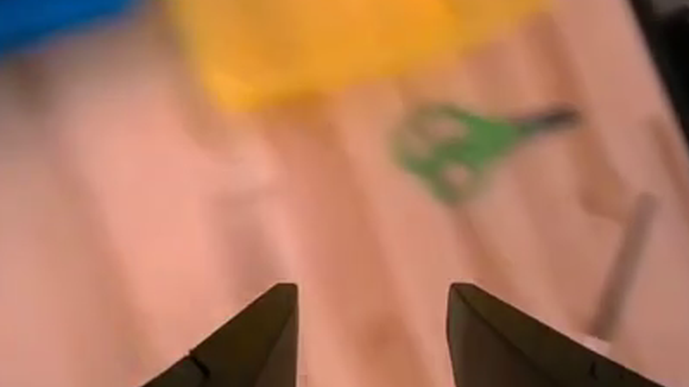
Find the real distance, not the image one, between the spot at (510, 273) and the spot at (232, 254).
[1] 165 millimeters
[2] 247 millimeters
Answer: 1
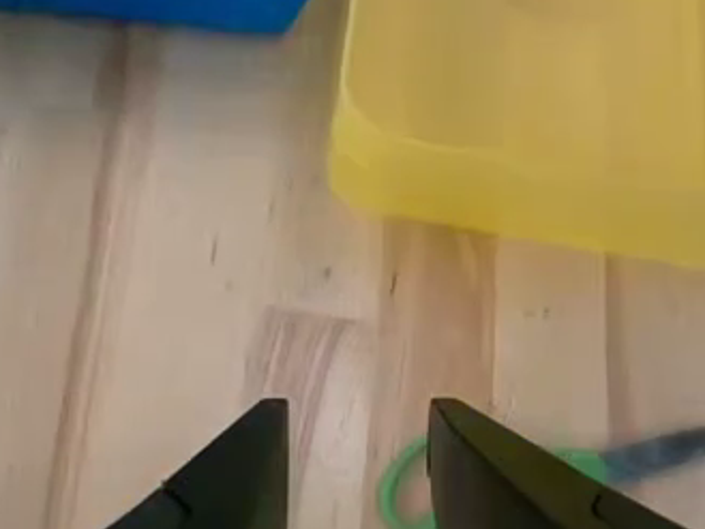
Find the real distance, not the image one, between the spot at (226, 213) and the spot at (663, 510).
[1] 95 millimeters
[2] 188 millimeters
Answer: 2
